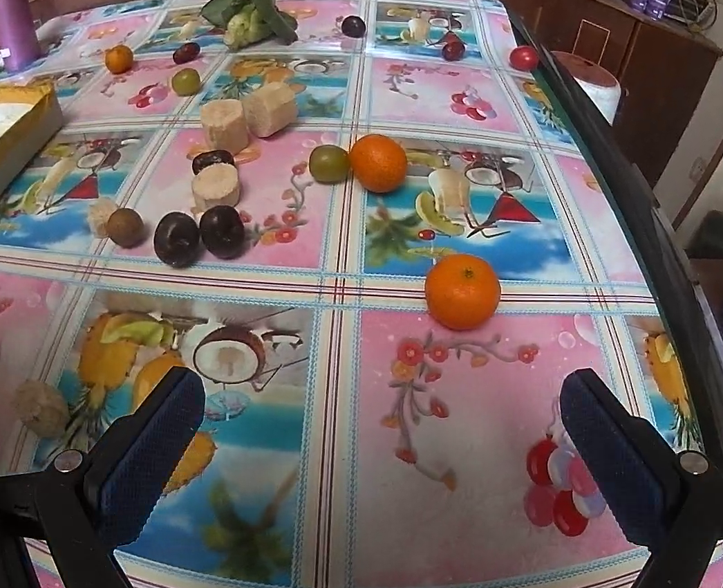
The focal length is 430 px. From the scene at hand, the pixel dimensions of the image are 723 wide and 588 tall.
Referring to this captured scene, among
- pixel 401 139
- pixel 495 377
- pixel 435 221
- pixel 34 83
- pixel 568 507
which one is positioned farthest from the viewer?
pixel 34 83

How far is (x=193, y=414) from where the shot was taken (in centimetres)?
10.2

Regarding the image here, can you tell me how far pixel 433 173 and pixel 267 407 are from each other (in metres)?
0.180

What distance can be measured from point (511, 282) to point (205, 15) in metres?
0.473

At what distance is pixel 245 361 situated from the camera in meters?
0.183

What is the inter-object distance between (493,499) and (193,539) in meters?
0.116

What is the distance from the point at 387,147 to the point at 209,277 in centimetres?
12.3

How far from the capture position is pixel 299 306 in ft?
0.664

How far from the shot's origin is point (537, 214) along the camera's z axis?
9.87 inches

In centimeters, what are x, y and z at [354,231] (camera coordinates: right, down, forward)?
(-0.4, -3.4, 23.3)

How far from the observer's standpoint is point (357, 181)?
259 mm

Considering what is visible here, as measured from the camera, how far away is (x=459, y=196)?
256 millimetres

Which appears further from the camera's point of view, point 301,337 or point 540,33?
point 540,33

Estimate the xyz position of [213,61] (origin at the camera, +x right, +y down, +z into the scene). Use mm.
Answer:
(-154, -231, 366)

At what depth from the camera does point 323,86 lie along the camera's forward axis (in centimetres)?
33.6

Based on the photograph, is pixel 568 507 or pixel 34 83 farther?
pixel 34 83

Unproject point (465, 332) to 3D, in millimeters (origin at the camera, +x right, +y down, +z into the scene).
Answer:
(49, 19, 198)

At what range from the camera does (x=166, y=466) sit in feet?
0.278

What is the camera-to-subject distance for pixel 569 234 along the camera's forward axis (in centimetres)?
24.1

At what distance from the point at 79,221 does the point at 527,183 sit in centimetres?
30.0

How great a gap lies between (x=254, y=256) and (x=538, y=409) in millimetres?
159

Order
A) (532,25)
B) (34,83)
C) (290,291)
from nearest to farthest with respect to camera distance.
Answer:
1. (290,291)
2. (34,83)
3. (532,25)

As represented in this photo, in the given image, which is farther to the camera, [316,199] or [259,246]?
[316,199]
